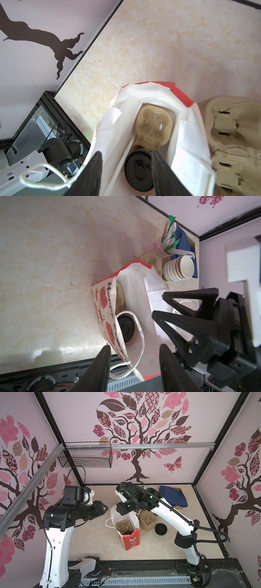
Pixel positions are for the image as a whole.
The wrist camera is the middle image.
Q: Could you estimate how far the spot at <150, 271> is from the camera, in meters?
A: Approximately 0.259 meters.
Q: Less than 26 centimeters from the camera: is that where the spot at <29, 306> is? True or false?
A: false
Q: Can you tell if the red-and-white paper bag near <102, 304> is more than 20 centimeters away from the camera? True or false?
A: true
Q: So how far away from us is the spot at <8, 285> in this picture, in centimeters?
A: It's roughly 31.4 centimeters from the lens.
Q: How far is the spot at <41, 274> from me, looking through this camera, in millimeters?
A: It's roughly 350 millimeters from the lens.
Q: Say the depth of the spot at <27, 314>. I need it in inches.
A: I'd estimate 13.1 inches.
